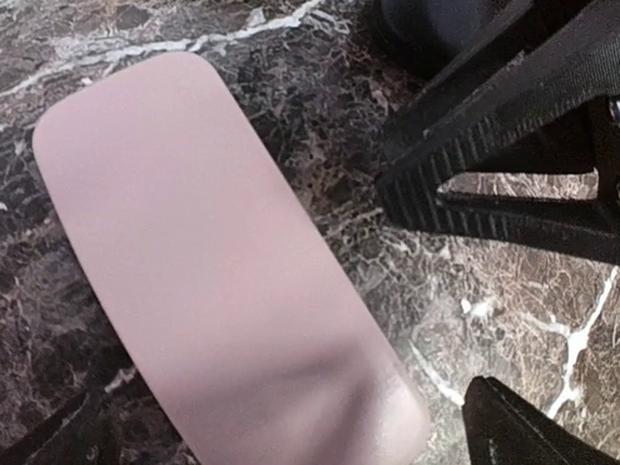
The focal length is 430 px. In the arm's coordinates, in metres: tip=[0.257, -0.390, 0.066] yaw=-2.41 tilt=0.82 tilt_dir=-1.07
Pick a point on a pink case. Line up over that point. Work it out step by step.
Pink case: pixel (253, 341)
Spot straight below the gripper: (276, 400)
Gap right in the image ≈ -0.006 m
Gap up in the image ≈ 0.017 m
Image right, in the arm's axes = (cos(yaw), sin(yaw)) = (cos(-2.41), sin(-2.41)) = (-0.744, -0.668)
Image up, in the arm's axes = (-sin(yaw), cos(yaw)) = (0.668, -0.744)
Move = gap right · image right + gap up · image up = -0.006 · (-0.744, -0.668) + 0.017 · (0.668, -0.744) = (0.016, -0.009) m
Goal = tip + move = (0.257, -0.390) + (0.016, -0.009) = (0.273, -0.399) m
Length of the move = √(0.016² + (-0.009)²) = 0.018 m
Lined up before the move (within 0.02 m)? 0.018 < 0.02, so yes
